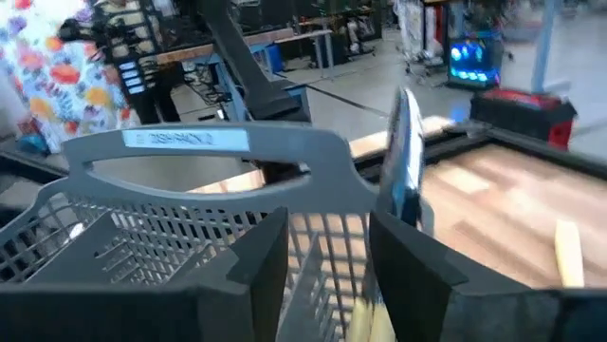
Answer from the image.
Find the depth of the shiny blade at pixel (404,156). -> 129 mm.
How far is the spot at (53,237) from where the picture was taken? -> 268 mm.
Could you figure out which of the spot at (28,231) and the spot at (398,193) is farther away? -> The spot at (28,231).
